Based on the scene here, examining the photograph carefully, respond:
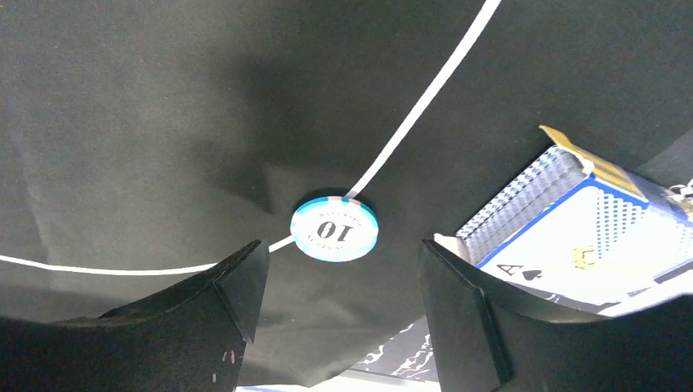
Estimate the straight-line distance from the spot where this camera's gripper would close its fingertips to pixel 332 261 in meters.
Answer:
0.05

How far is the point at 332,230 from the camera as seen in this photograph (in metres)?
0.16

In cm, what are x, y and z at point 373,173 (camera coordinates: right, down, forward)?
(1.1, -1.1, 14.7)

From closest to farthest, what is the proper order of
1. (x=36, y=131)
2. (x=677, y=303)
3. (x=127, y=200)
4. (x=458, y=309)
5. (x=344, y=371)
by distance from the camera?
1. (x=677, y=303)
2. (x=458, y=309)
3. (x=36, y=131)
4. (x=127, y=200)
5. (x=344, y=371)

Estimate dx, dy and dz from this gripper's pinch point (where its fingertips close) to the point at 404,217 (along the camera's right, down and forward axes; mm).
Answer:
(29, -11, 17)

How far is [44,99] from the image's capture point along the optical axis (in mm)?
121

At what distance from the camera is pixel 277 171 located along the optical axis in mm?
146

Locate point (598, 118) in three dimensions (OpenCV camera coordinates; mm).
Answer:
(91, -30, 127)

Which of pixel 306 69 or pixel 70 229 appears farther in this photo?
pixel 70 229

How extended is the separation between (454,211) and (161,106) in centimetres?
12.7

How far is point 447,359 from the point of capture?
11.0 centimetres

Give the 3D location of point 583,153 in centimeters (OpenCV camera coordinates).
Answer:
(8.5, -1.6, 12.5)

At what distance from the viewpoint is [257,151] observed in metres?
0.14

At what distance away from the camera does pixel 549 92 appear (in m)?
0.12

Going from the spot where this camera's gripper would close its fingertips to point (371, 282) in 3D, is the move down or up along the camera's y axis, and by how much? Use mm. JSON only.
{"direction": "down", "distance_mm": 29}

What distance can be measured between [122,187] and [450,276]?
0.14m

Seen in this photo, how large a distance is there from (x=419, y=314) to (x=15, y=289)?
0.25 m

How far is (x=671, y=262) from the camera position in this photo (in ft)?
0.52

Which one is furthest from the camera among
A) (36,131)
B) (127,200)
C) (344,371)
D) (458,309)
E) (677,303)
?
(344,371)

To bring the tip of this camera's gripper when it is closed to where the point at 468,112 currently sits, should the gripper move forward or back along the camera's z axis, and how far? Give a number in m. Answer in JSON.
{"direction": "back", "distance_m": 0.024}

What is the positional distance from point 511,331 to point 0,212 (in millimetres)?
216

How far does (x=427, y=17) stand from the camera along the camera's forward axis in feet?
0.34

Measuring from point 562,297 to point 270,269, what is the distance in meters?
0.16

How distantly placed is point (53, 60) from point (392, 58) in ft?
0.35

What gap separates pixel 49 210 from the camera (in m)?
0.16

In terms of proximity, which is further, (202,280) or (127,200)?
(127,200)
